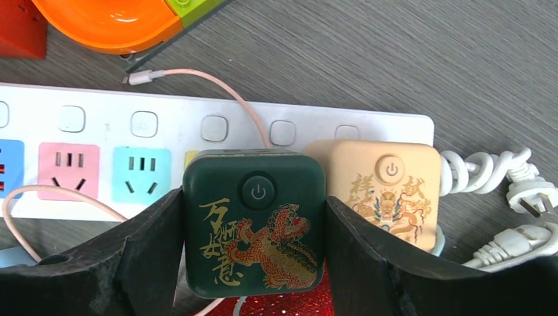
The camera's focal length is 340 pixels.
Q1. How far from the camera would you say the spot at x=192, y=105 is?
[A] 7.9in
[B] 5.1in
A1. [A] 7.9in

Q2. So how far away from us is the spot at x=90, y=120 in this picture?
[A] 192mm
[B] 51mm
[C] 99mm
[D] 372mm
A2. [A] 192mm

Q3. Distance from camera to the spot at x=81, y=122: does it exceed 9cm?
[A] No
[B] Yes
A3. [B] Yes

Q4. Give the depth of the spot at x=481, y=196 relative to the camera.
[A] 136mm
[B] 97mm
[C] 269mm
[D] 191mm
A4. [C] 269mm

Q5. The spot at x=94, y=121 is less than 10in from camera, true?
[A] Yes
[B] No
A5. [A] Yes

